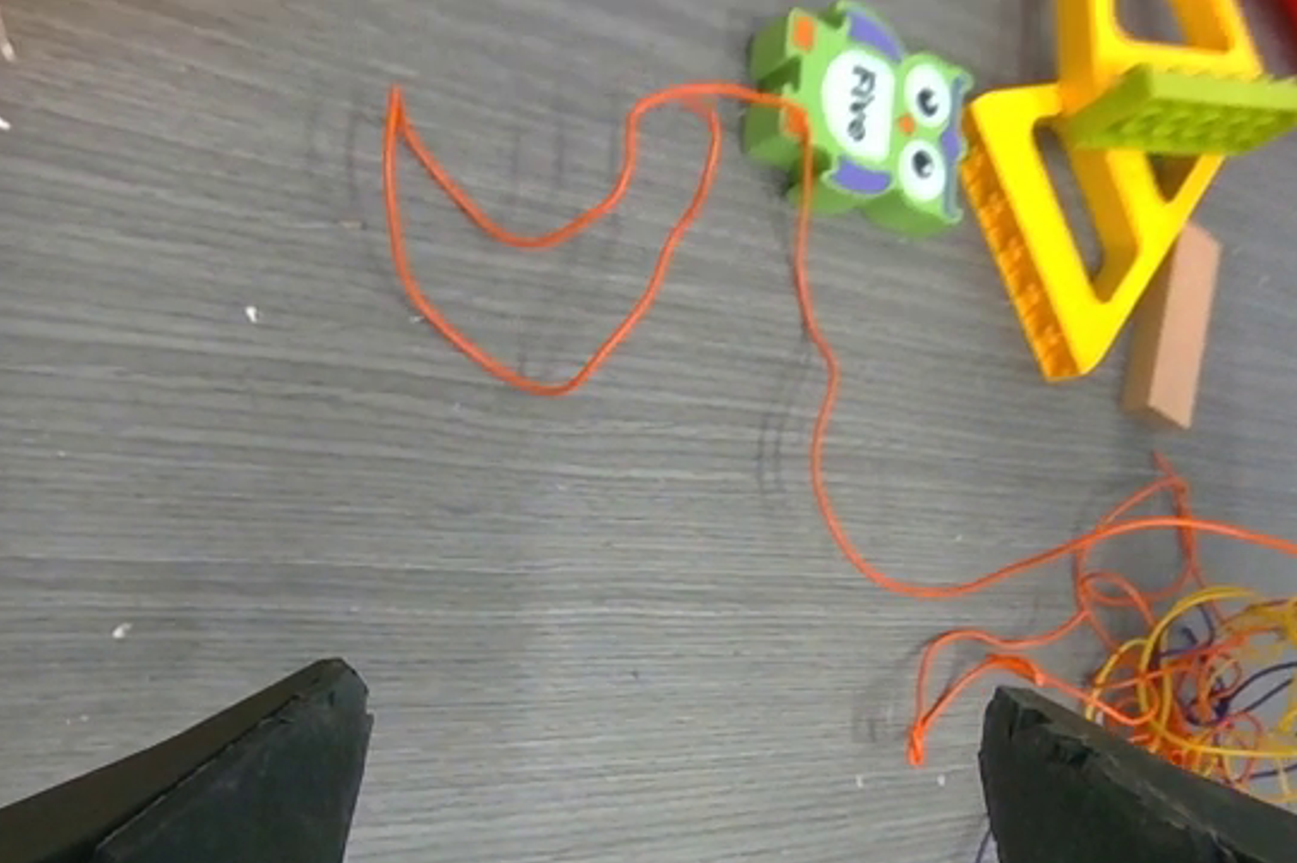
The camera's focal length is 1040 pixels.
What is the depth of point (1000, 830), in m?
0.139
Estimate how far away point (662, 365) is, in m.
0.279
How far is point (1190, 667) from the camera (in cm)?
39.4
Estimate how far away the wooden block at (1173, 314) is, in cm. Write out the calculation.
Physical size ≈ 7.7 cm
Opposite edges: (1155, 421), (1190, 223)
Size in the image = √((1190 − 1155)² + (421 − 223)²) = 201 px
Depth = focal length × physical size / size in the image = 1040 × 7.7 / 201 = 39.8 cm
